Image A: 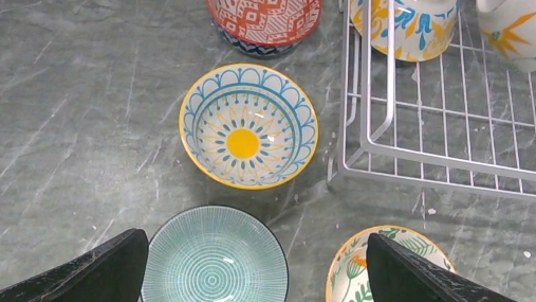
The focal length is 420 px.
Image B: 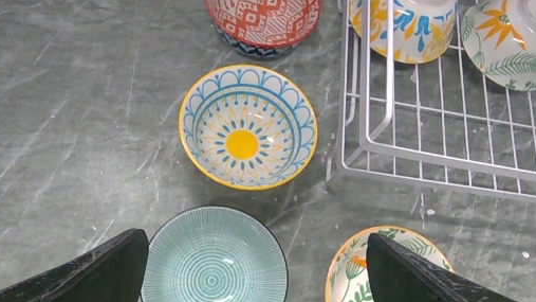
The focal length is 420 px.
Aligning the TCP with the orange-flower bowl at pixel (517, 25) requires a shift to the right.
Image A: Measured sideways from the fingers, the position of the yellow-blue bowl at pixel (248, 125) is 0.6in left.
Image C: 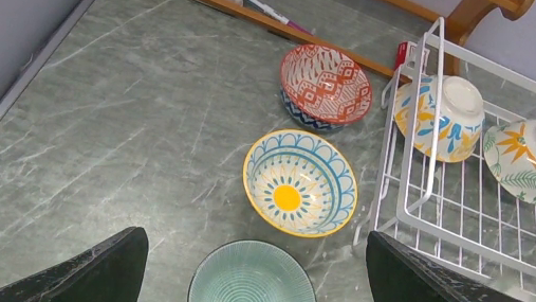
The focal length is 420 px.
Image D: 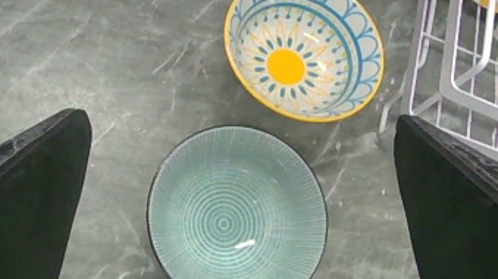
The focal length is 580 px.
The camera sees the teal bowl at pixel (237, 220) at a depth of 15.4in.
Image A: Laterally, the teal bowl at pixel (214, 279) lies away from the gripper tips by 1.6in left.
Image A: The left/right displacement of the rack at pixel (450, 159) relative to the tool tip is 5.8in right.
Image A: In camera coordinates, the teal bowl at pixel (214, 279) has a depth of 14.0in.
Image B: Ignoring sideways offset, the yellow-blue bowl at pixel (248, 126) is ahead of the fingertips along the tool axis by 9.1in.
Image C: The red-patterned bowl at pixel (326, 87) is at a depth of 21.3in.
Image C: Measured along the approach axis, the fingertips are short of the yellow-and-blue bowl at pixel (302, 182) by 8.9in.
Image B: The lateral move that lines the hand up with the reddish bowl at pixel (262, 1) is 0.1in left.
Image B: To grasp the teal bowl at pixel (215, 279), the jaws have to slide left.
